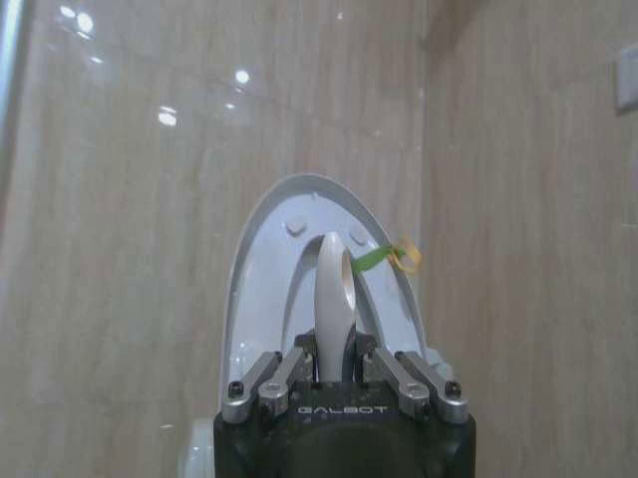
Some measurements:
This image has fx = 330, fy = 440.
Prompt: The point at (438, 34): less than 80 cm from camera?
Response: no

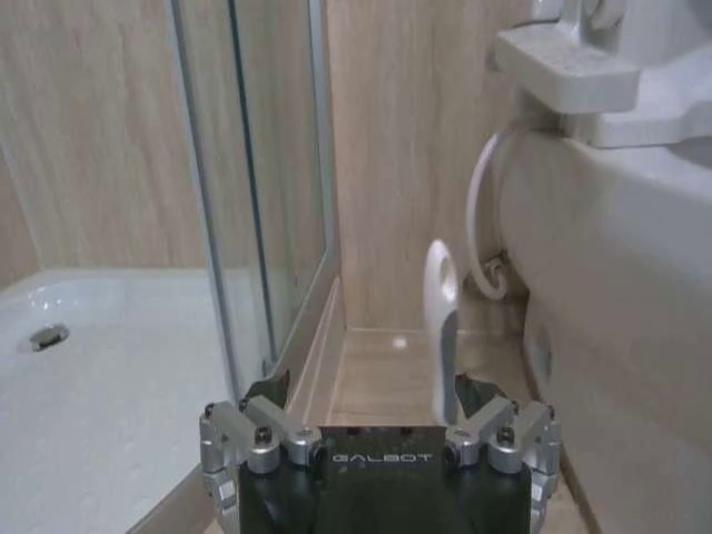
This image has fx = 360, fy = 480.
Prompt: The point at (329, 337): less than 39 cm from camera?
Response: no

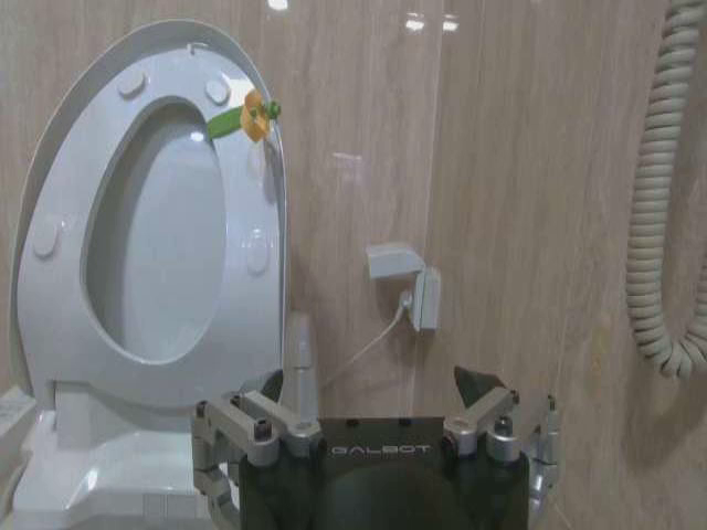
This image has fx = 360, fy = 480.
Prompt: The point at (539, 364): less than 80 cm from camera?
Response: yes

